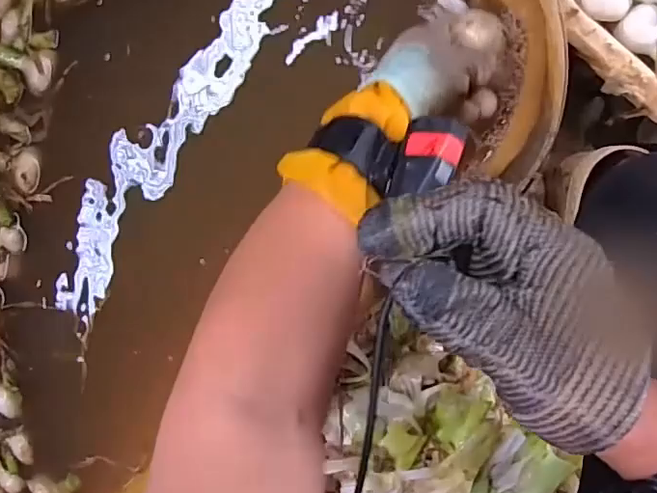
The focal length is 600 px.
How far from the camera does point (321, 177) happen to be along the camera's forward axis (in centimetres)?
33.7

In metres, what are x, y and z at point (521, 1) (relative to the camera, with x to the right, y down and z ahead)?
(0.146, -0.193, 0.421)

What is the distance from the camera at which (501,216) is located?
21.1cm

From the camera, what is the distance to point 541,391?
198 mm

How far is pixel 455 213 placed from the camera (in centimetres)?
21.3

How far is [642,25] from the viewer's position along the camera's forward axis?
0.458 metres

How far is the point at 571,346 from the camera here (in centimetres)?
19.8

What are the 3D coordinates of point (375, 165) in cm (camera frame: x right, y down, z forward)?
(2.8, -4.8, 35.3)

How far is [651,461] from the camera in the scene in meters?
0.224

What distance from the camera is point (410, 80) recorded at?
381mm

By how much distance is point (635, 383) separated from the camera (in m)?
0.208
